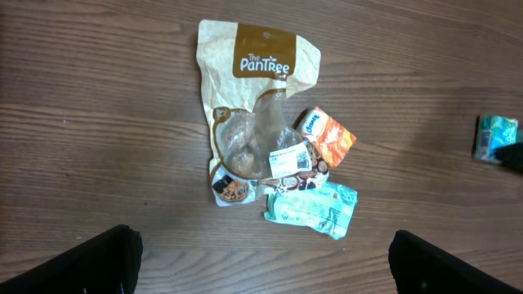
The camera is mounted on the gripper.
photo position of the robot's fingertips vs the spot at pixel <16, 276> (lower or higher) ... Higher.
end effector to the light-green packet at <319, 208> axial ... 204 mm.
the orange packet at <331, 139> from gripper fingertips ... 274 mm.
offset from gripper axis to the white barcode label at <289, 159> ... 32 mm to the right and 75 mm down.
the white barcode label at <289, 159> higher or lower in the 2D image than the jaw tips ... Higher.
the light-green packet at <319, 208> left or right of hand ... Right.
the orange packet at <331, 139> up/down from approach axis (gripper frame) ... 72 mm down.
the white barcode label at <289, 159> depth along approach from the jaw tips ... 200 mm.
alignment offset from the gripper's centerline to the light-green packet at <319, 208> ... 74 mm to the right and 150 mm down.
